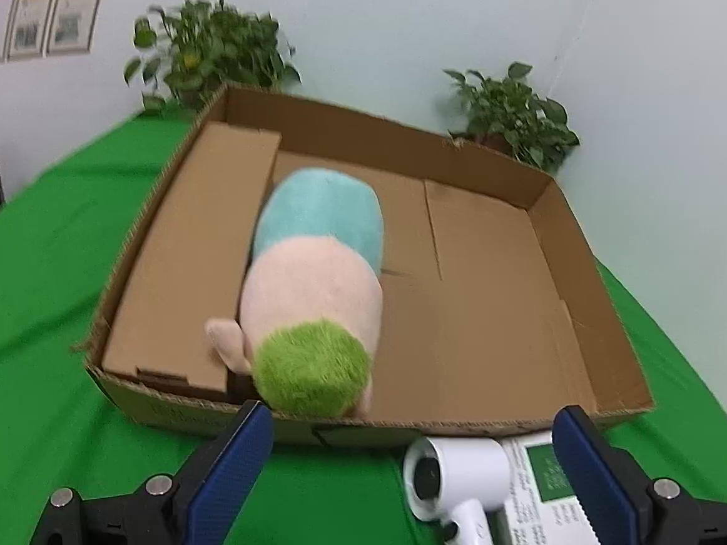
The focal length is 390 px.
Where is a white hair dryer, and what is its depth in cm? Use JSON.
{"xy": [455, 478], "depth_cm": 22.0}
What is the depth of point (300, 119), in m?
0.408
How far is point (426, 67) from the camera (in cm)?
114.2
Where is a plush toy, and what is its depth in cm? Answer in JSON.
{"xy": [306, 334], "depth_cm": 19.5}
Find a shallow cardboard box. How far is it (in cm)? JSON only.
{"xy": [500, 329], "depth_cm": 38.9}
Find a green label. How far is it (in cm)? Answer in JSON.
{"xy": [552, 484], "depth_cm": 23.5}
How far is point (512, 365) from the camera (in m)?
0.365
